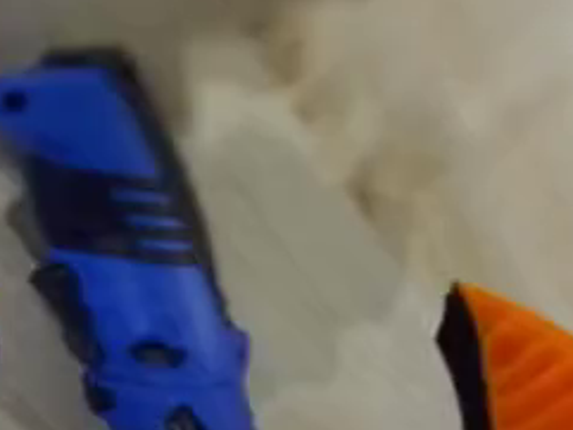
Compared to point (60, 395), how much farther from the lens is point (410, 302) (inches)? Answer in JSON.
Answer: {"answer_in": 1.7}
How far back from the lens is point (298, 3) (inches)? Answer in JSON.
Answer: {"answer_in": 10.9}
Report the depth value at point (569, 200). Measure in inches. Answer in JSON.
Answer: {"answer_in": 13.7}
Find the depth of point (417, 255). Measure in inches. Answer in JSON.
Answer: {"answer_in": 12.9}
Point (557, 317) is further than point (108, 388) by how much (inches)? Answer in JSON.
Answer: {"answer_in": 4.3}
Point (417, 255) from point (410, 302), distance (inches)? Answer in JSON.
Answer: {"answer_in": 0.8}
